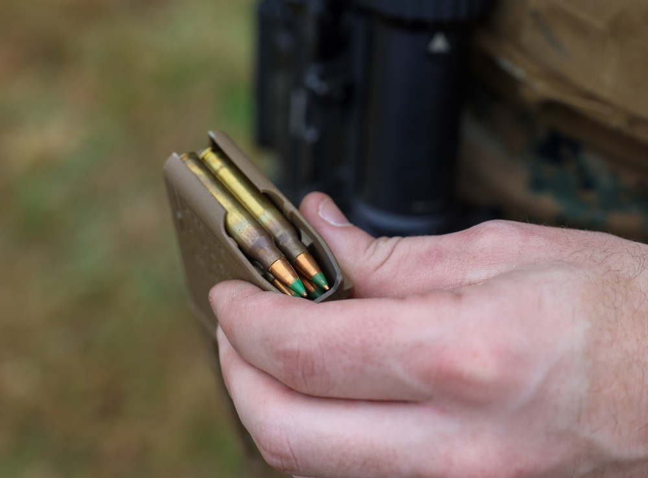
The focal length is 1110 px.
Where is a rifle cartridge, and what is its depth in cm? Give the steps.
Location: (246, 228)
Opposite edges: (185, 154), (302, 296)
Size in the image = sqrt((302 - 185)^2 + (296 - 154)^2) = 184 px
Actual size: about 5.0 cm
Distance = focal length * actual size / size in the image = 1110 * 5.0 / 184 = 30.2 cm
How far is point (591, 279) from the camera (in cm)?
28.1
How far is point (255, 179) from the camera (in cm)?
31.2
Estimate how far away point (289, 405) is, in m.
0.285
